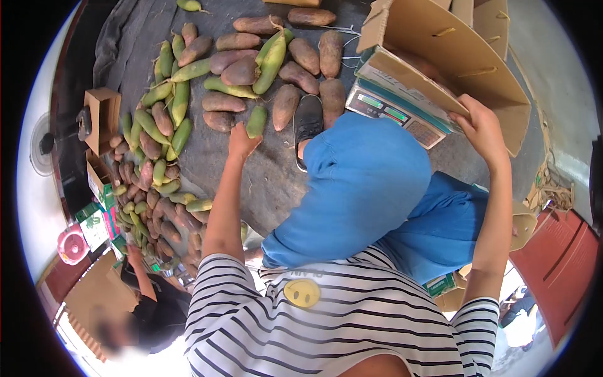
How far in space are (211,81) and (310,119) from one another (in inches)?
15.30

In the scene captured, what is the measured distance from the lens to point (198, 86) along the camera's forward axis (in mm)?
581

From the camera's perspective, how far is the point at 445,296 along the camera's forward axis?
0.670 meters

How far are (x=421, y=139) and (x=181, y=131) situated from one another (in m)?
0.877

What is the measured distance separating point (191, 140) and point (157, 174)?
0.225 meters

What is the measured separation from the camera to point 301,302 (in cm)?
20.4

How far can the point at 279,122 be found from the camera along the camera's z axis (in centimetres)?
55.9

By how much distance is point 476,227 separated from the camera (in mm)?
265

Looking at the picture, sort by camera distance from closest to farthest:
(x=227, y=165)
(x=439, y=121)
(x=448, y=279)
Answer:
1. (x=227, y=165)
2. (x=439, y=121)
3. (x=448, y=279)

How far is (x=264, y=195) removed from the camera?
2.384 ft

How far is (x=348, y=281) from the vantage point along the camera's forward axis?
233 millimetres

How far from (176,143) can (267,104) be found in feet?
1.346

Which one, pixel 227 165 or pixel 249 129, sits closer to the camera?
pixel 227 165

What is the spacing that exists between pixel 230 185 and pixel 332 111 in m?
0.350

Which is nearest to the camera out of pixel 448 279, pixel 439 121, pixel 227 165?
pixel 227 165

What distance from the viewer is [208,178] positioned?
715 mm

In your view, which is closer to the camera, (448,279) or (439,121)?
(439,121)

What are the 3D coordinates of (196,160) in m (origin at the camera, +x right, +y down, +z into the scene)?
(-0.480, -0.097, 0.692)

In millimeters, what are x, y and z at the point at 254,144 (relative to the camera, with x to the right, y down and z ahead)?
(-151, -103, 476)

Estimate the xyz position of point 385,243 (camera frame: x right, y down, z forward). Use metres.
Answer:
(0.170, 0.138, 0.415)

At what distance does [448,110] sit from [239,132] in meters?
0.472

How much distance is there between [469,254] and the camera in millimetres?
269
